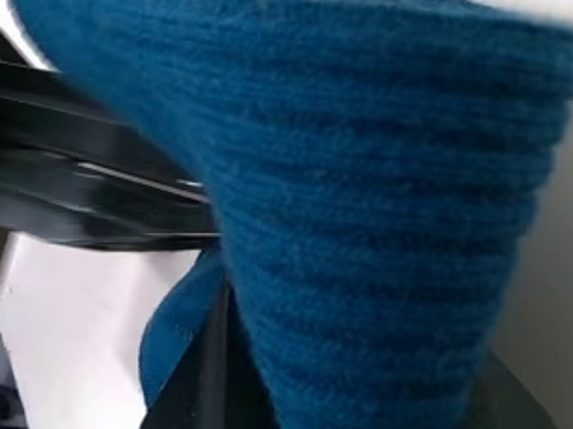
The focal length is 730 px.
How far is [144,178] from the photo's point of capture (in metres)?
0.125

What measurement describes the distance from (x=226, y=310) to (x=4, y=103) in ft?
0.295

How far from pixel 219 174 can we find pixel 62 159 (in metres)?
0.082

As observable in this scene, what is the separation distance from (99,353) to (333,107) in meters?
0.191

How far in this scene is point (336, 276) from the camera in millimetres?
57

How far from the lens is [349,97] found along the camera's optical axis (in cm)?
5.4

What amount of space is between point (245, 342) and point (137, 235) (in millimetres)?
63

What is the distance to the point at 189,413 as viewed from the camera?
67mm

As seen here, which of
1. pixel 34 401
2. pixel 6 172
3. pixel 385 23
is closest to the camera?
pixel 385 23

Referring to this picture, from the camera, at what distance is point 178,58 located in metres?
0.062

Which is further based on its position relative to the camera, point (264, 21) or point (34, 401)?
point (34, 401)

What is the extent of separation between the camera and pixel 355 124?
5.4 cm

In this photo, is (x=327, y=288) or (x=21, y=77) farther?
(x=21, y=77)

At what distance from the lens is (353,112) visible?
54mm

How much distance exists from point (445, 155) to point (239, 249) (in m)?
0.018

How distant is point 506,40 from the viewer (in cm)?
5.4

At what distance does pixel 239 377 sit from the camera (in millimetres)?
68

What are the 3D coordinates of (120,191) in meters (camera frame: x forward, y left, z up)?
(0.128, 0.029, 0.004)

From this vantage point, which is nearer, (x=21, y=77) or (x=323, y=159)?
(x=323, y=159)

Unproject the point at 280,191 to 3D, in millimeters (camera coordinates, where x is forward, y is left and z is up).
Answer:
(57, 1, 2)

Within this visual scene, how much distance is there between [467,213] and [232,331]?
0.027 meters

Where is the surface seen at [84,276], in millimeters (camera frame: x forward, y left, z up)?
(250, 69, -21)

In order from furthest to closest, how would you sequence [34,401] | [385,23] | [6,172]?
[34,401]
[6,172]
[385,23]
